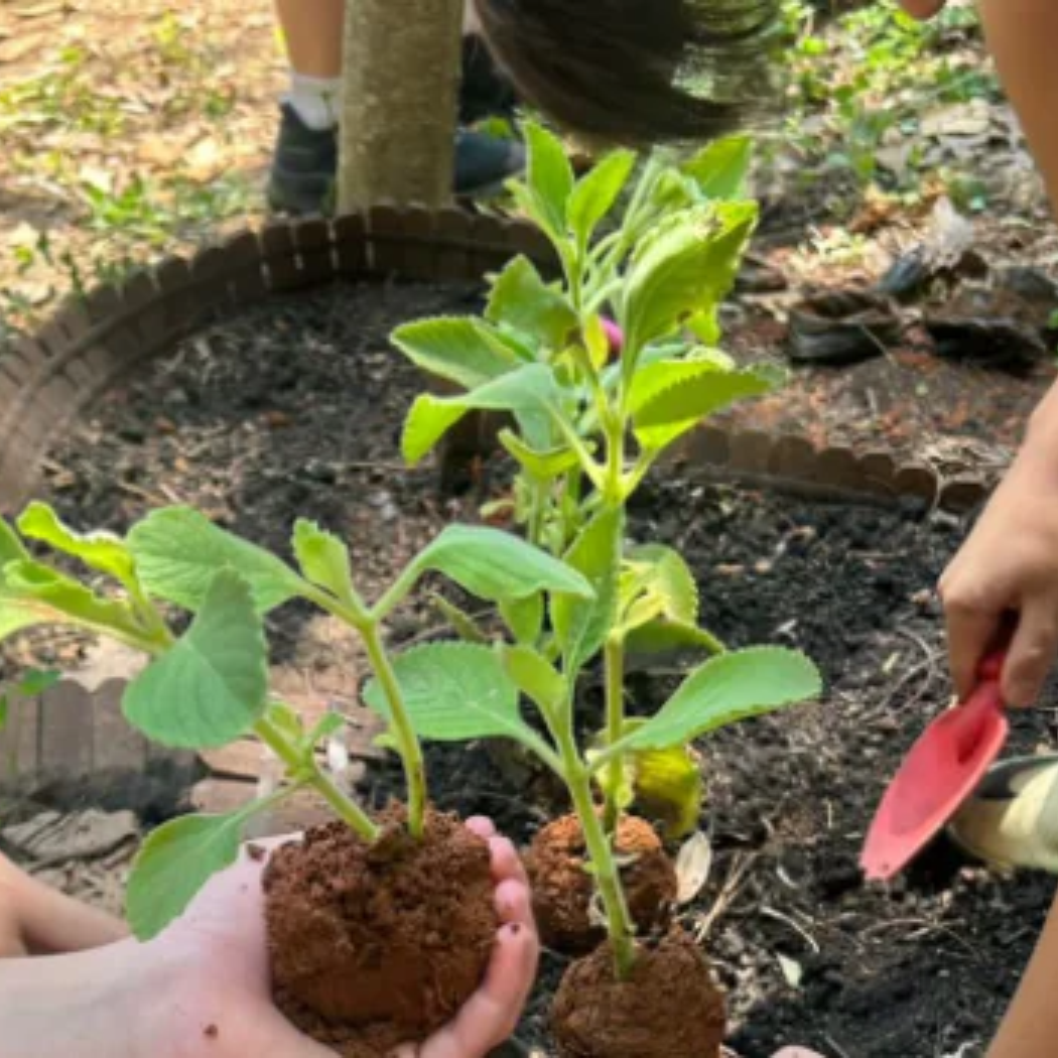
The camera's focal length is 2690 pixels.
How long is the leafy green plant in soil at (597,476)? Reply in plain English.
The physical length of the leafy green plant in soil at (597,476) comes to roughly 1.3 ft.

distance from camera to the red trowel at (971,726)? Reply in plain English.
The depth of the red trowel at (971,726) is 4.4 ft.

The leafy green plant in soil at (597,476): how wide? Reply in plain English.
The span of the leafy green plant in soil at (597,476) from edge to edge is 0.6 ft.

